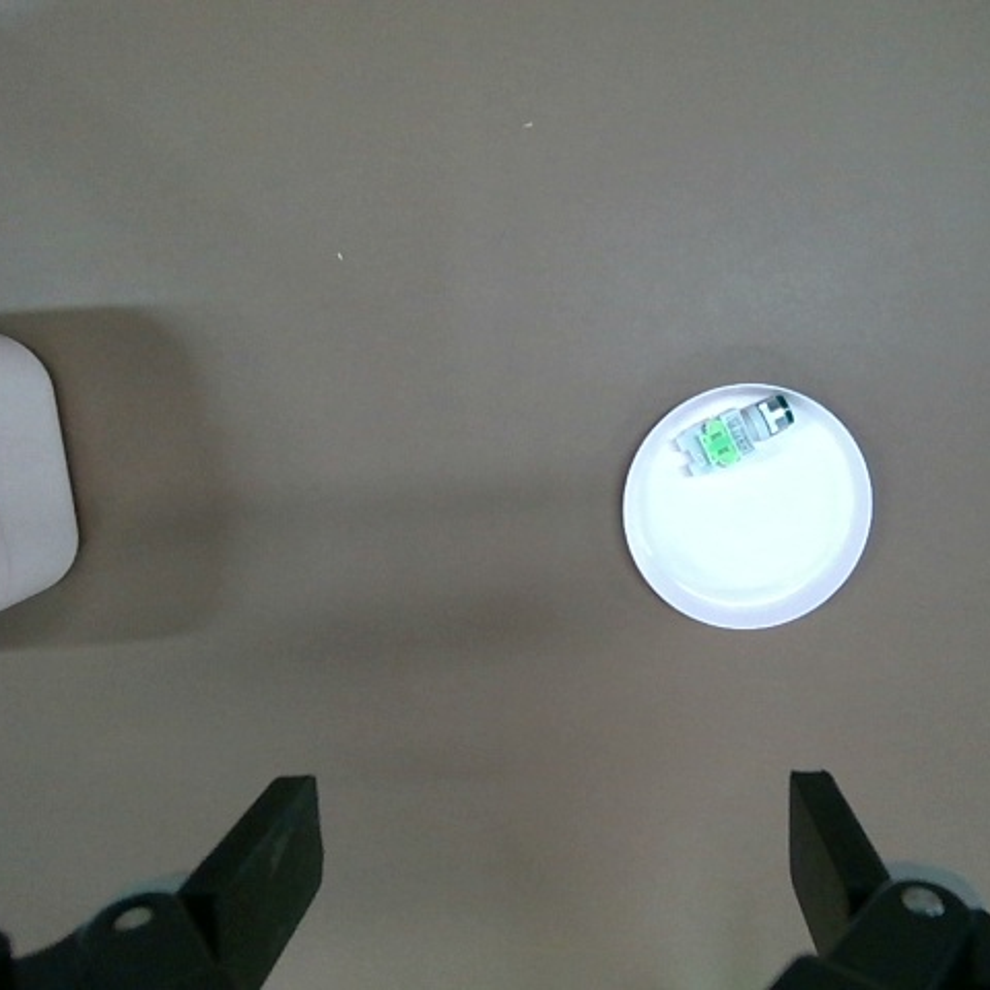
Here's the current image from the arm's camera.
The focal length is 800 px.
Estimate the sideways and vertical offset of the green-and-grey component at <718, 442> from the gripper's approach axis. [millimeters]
95 millimeters to the right, then 52 millimeters up

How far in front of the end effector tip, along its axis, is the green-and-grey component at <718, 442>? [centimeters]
41.5 centimeters

